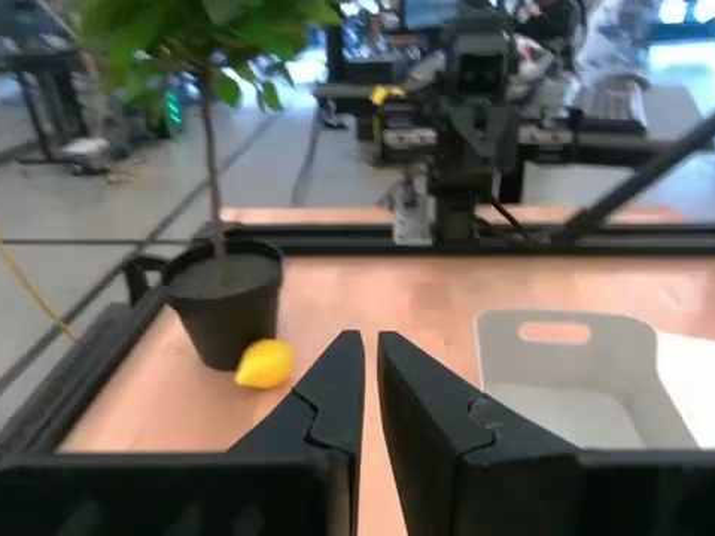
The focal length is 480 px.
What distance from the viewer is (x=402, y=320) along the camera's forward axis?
1.801 ft

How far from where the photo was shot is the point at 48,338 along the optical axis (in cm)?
197.7

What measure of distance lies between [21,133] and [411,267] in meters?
5.50

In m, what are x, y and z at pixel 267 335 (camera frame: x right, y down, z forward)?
(-0.090, 0.068, 0.477)

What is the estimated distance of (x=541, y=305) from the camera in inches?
22.27

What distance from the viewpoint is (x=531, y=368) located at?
432 mm

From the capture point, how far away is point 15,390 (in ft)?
5.59

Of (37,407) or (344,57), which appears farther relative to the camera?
(344,57)

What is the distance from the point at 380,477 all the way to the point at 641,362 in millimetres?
230

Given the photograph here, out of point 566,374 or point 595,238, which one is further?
point 595,238

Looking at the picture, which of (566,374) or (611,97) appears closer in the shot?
(566,374)

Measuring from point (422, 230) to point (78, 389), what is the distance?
0.47m

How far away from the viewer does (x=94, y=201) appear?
10.819 feet

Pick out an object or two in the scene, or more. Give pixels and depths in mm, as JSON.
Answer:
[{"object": "lemon", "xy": [262, 365], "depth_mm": 436}, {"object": "tub", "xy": [563, 358], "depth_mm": 424}]

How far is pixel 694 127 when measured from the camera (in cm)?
59.4

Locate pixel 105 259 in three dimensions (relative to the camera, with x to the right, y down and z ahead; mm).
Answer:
(-1363, -44, 2517)

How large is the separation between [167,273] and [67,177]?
13.349 feet

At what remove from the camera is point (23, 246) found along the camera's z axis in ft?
8.86
